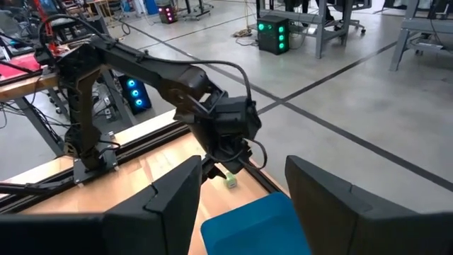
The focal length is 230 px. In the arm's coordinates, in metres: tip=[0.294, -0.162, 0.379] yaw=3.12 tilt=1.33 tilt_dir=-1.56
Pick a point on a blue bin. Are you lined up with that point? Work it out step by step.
Blue bin: pixel (257, 229)
Where the gripper would land if lowered straight down: below the image
Gap right in the image: about 0.000 m
Gap up in the image: about 0.199 m
Image right, in the arm's axes = (cos(yaw), sin(yaw)) = (cos(3.12), sin(3.12)) = (-1.000, 0.022)
Image up, in the arm's axes = (-sin(yaw), cos(yaw)) = (-0.022, -1.000)
Move = gap right * image right + gap up * image up = 0.000 * (-1.000, 0.022) + 0.199 * (-0.022, -1.000) = (-0.004, -0.199) m
New position = tip + move = (0.294, -0.162) + (-0.004, -0.199) = (0.290, -0.361) m
Distance to move = sqrt((-0.004)^2 + (-0.199)^2) = 0.199 m
Lined up (within 0.02 m)? 0.199 >= 0.02, so no
